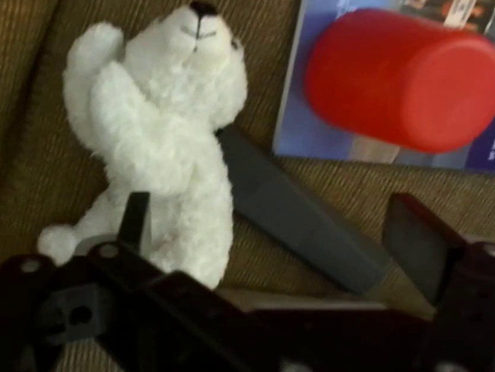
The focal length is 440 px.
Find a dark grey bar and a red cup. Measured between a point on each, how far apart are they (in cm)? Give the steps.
Dark grey bar: pixel (305, 214), depth ≈ 29.5 cm
Red cup: pixel (400, 79), depth ≈ 20.1 cm
Difference across the image ≈ 7.5 cm
Depth difference = 29.5 - 20.1 = 9.4 cm
Straight-line distance = √(difference across the image² + depth difference²) = √(7.5² + 9.4²) = 12.0 cm
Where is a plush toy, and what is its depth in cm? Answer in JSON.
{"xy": [168, 136], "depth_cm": 21.6}
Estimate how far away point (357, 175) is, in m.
0.311
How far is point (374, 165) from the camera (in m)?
0.310
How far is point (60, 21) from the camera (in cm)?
27.6
